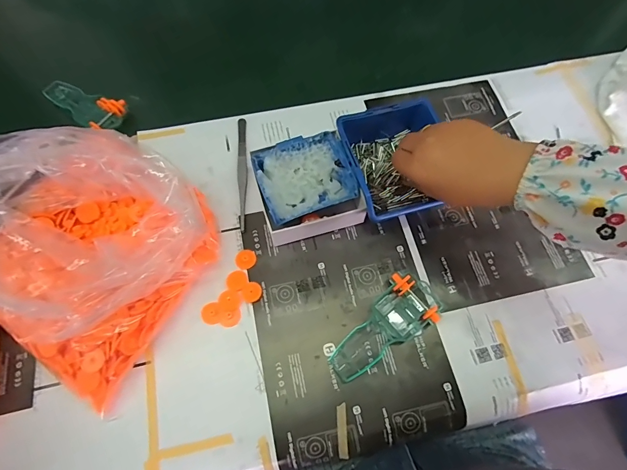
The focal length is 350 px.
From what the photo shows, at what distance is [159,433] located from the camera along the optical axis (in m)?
0.321

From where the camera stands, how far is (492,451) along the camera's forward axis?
1.414ft

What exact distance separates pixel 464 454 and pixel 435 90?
471 millimetres

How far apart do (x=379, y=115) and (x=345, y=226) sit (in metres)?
0.133

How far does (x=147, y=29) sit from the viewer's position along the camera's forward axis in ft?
2.511

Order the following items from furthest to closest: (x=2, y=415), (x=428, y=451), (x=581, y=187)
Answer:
(x=428, y=451)
(x=2, y=415)
(x=581, y=187)

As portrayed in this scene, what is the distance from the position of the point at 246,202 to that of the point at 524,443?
466 millimetres

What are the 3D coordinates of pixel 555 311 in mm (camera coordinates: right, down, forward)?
(255, 80, 369)

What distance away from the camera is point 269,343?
1.161ft

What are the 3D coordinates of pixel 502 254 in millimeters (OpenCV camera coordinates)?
(212, 22, 392)

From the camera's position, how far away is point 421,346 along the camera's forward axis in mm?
354

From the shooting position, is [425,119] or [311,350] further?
[425,119]

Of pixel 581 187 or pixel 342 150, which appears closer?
pixel 581 187

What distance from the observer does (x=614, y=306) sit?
1.219 feet

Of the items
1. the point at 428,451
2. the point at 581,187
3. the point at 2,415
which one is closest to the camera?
the point at 581,187

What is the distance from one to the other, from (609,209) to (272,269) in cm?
29.5

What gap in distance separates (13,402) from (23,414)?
0.048ft

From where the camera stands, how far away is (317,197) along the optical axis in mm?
403

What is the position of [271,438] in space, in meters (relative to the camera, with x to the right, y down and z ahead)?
(-0.039, 0.187, 0.320)

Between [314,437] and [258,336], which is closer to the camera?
[314,437]

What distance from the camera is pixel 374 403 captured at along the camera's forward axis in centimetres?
33.3

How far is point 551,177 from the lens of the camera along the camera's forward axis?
27.0cm
